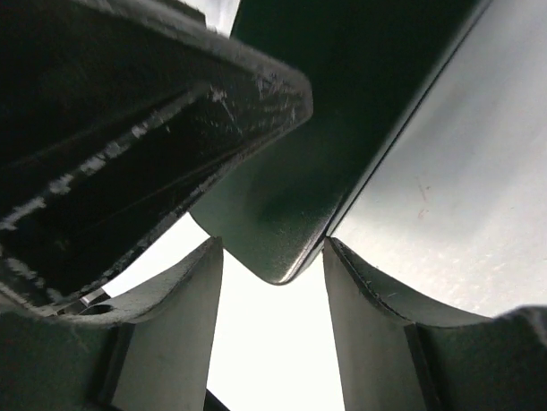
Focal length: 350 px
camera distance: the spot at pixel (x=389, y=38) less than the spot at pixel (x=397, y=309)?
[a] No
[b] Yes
[a]
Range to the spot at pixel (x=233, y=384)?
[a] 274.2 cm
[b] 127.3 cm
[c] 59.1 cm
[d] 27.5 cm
[d]
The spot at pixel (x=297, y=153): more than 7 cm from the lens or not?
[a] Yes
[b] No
[a]
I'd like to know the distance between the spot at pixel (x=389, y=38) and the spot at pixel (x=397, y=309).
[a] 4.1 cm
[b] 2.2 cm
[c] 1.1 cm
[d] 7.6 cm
[d]
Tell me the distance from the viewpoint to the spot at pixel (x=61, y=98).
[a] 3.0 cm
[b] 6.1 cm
[b]
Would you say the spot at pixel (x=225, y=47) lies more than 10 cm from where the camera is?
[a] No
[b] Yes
[a]
